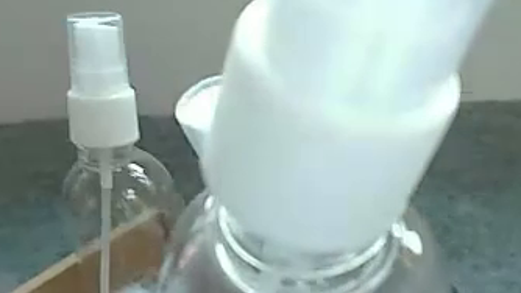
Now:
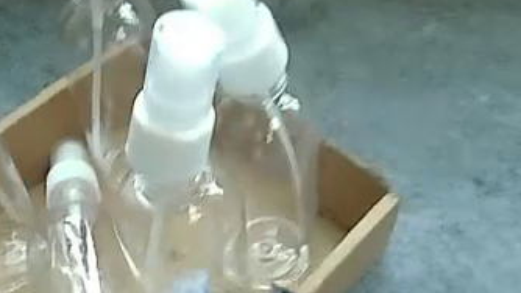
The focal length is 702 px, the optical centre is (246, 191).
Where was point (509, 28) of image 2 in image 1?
out of view
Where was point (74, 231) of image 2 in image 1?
out of view
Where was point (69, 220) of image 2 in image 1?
out of view
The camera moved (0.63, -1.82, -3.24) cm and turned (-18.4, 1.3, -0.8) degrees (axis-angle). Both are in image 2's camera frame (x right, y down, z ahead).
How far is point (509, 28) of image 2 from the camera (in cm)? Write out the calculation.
Match in image 1: out of view, so can't triangulate
Estimated depth: about 36.6 cm
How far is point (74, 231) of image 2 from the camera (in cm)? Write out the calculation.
Match in image 1: out of view, so can't triangulate
Estimated depth: about 29.4 cm
